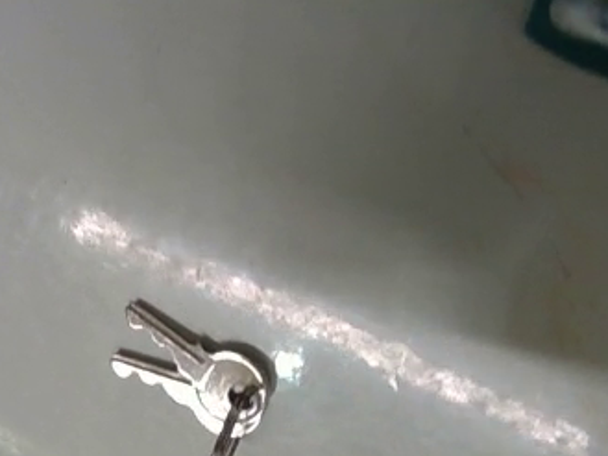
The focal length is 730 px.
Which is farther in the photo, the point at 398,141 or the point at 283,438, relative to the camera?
the point at 283,438

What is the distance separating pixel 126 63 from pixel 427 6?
48 millimetres

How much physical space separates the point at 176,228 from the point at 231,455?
0.046 meters

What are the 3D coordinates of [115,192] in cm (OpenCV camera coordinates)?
(-3.3, -0.6, 12.5)

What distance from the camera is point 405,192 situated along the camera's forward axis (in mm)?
112

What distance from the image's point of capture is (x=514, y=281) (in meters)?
0.112

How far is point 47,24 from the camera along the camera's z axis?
0.387 feet

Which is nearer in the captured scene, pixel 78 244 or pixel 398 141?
pixel 398 141

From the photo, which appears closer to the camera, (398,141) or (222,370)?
(398,141)

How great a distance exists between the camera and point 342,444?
0.129 metres

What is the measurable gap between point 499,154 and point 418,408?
4.5cm

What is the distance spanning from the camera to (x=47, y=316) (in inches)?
5.40

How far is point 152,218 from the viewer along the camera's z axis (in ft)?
0.408

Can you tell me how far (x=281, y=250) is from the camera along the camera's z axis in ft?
0.393

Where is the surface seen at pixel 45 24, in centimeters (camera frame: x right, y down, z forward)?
(-4.3, -3.4, 11.8)

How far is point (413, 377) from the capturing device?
0.121 meters

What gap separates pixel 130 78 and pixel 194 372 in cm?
5.4

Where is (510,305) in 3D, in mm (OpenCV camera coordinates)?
(31, 12, 113)

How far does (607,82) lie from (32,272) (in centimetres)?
10.2

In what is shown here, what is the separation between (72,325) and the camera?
0.447 feet

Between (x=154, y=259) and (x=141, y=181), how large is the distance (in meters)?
0.014
